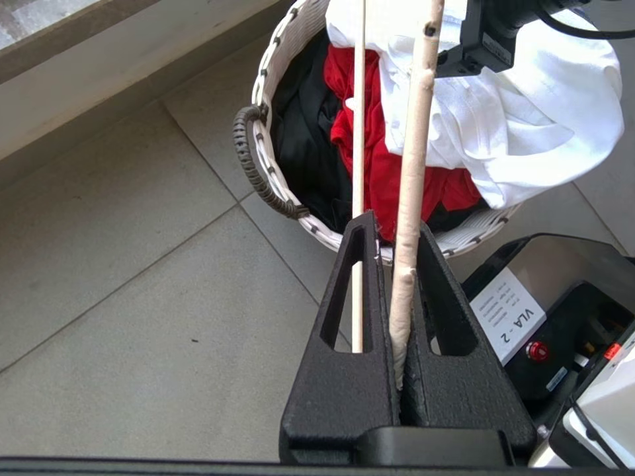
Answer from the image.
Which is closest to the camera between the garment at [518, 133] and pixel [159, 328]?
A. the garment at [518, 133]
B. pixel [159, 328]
A.
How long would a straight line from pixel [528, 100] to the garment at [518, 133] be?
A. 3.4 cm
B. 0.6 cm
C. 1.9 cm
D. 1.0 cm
A.
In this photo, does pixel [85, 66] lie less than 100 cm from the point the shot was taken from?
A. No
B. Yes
B.
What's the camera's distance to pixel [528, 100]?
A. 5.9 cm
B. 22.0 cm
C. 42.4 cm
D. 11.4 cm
C.
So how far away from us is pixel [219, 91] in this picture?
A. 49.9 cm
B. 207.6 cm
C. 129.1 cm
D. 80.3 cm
D.
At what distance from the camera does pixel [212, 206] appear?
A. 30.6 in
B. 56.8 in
A.
